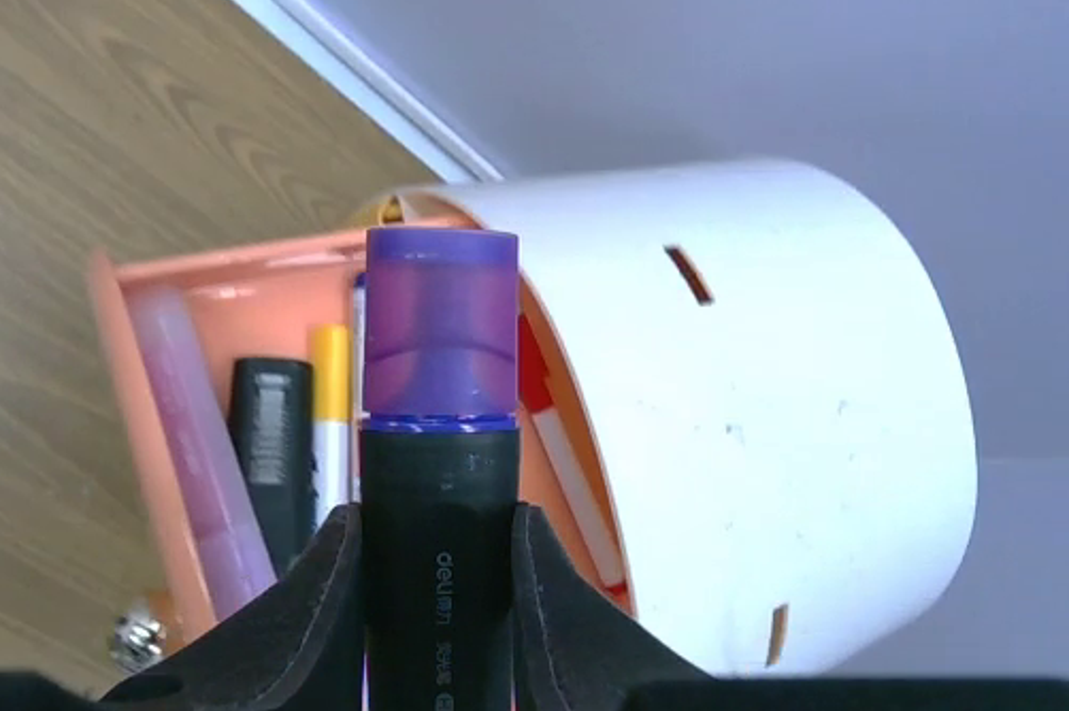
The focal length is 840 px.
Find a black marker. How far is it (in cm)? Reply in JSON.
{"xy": [441, 435], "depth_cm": 12.8}
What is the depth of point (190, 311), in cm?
24.3
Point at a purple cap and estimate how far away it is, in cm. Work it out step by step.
Pixel: (441, 282)
Edges: (439, 415), (443, 227)
Size in the image = sqrt((443 - 439)**2 + (415 - 227)**2) = 188 px
True size ~ 2.9 cm
Depth = focal length * true size / size in the image = 840 * 2.9 / 188 = 13.0 cm
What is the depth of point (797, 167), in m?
0.33
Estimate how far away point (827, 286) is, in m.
0.28
